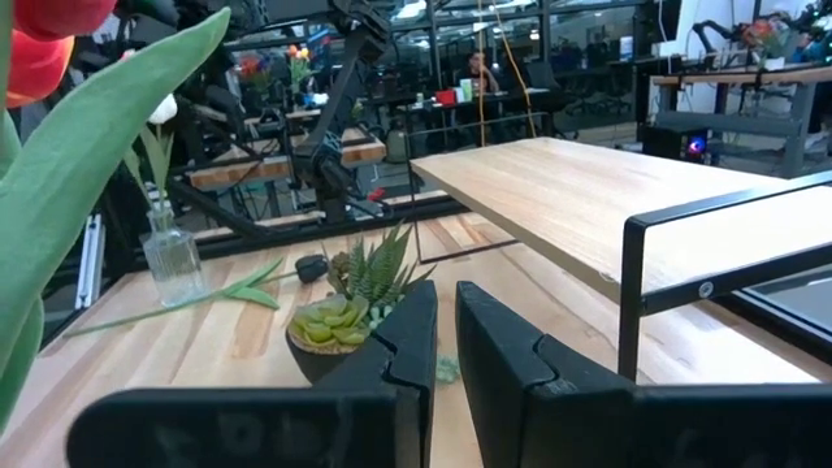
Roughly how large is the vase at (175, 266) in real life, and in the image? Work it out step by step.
Actual span ~ 13.0 cm
Edge pixels: (158, 209), (186, 301)
Span in pixels = sqrt((186 - 158)**2 + (301 - 209)**2) = 96 px
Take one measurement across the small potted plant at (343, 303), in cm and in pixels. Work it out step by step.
Actual span ~ 13.8 cm
Edge pixels: (293, 354), (409, 238)
Span in pixels = sqrt((409 - 293)**2 + (354 - 238)**2) = 164 px
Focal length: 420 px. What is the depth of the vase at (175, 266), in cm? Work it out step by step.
Distance from the camera = focal length * actual span / span in pixels = 420 * 13.0 / 96 = 56.9 cm
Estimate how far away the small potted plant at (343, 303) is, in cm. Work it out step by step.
Distance from the camera = focal length * actual span / span in pixels = 420 * 13.8 / 164 = 35.3 cm
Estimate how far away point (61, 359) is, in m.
0.473
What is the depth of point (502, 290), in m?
0.497
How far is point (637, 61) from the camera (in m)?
3.584
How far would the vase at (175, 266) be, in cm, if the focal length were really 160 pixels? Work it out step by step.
Distance from the camera = focal length * actual span / span in pixels = 160 * 13.0 / 96 = 21.7 cm
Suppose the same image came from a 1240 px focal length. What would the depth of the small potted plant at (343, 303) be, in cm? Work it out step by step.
Distance from the camera = focal length * actual span / span in pixels = 1240 * 13.8 / 164 = 104.3 cm
